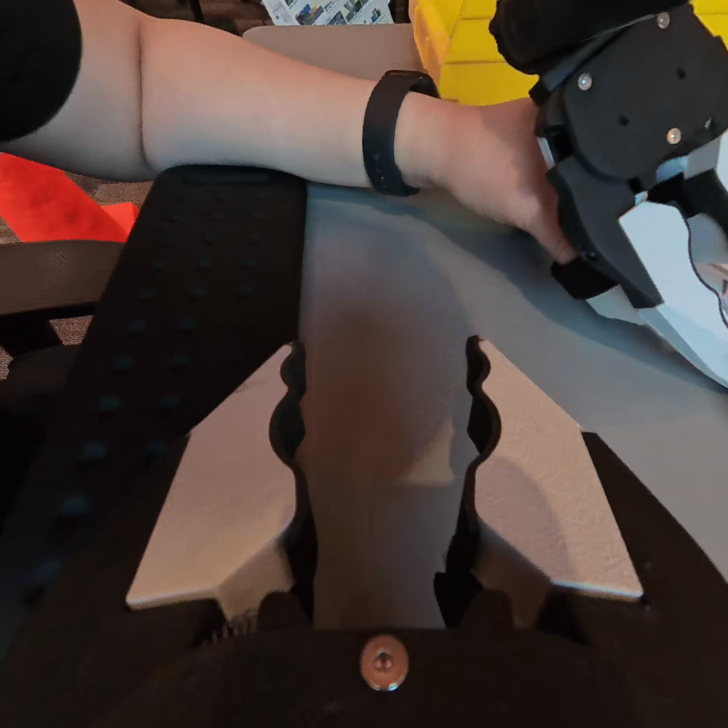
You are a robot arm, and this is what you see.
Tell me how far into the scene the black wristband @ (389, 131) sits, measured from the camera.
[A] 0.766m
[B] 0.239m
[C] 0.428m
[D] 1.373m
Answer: B
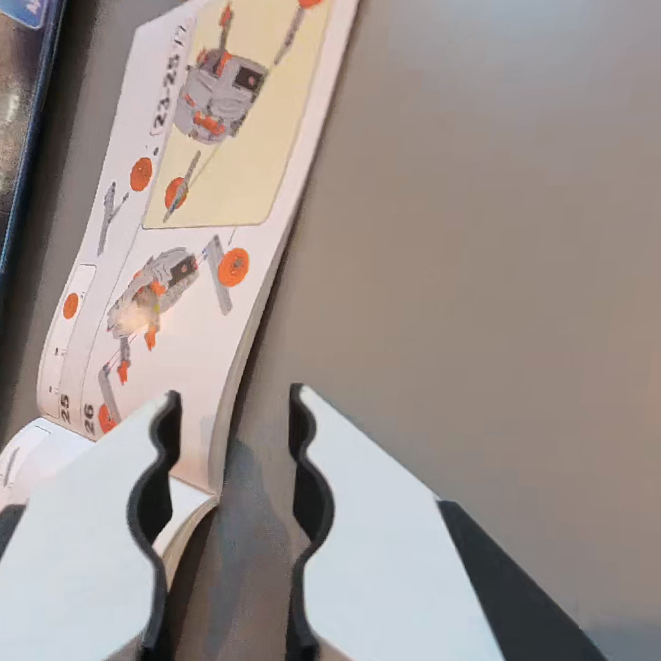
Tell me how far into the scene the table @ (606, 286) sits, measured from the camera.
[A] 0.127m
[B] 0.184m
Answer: A
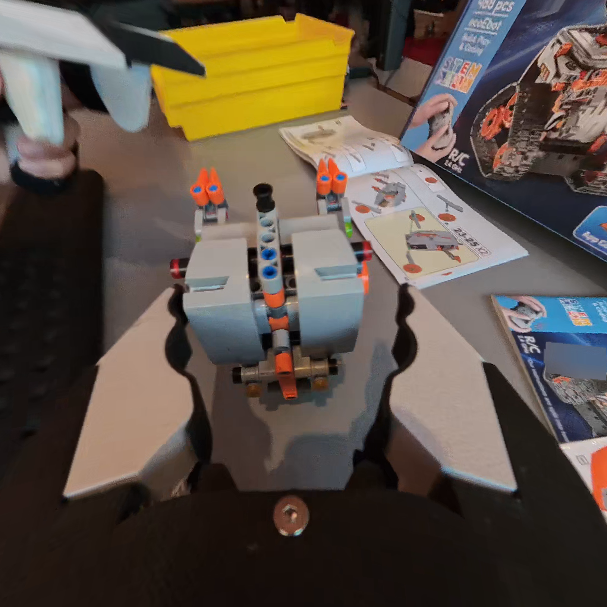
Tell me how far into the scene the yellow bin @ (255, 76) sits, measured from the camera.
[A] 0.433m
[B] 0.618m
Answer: A
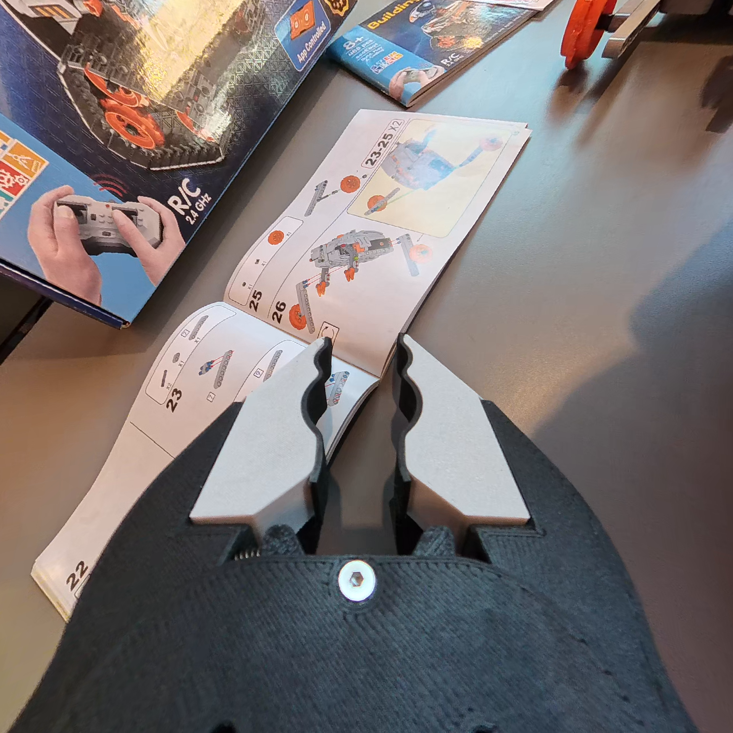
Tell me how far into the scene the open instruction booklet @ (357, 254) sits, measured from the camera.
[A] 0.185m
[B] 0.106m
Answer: A
